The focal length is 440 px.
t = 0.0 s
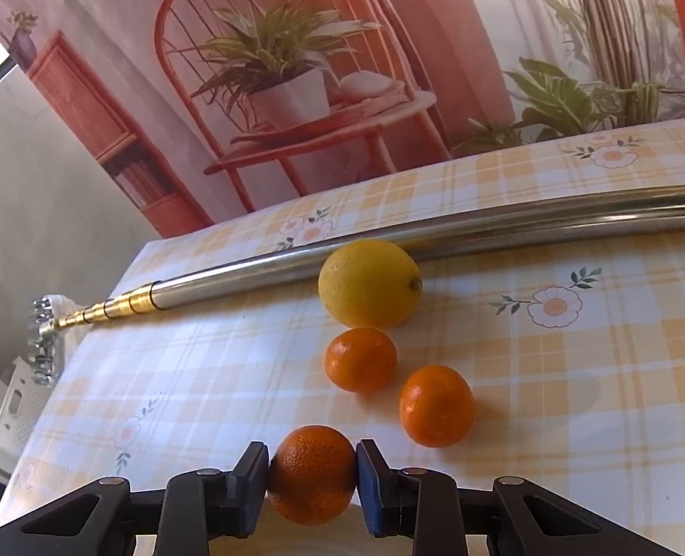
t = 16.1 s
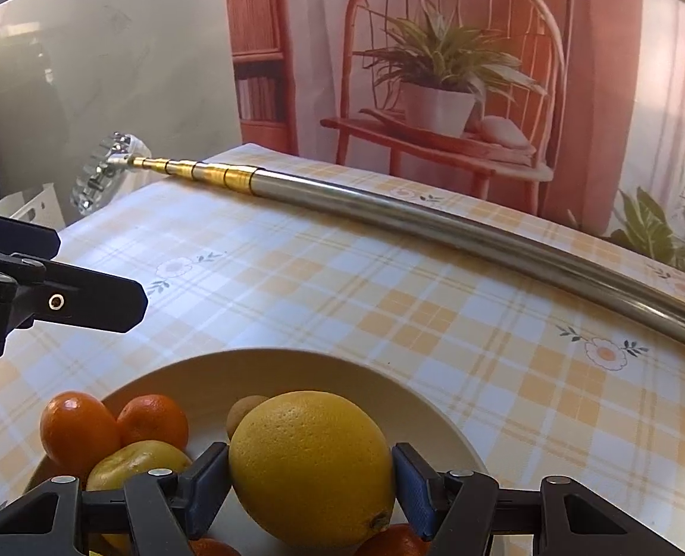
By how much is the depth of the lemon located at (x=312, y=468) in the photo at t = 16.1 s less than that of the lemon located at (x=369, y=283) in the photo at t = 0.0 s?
135 mm

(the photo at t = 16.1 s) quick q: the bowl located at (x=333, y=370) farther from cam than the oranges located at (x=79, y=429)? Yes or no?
yes

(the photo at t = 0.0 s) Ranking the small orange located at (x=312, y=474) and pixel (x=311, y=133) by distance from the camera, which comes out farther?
pixel (x=311, y=133)

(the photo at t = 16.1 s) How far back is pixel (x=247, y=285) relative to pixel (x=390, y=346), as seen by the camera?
56 mm

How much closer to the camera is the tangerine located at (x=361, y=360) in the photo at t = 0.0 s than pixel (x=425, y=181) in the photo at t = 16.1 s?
590 mm

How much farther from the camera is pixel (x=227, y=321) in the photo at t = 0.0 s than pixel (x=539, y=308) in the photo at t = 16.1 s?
68 mm

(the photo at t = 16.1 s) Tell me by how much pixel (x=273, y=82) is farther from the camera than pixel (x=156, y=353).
656 mm

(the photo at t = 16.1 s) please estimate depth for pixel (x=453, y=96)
703 mm

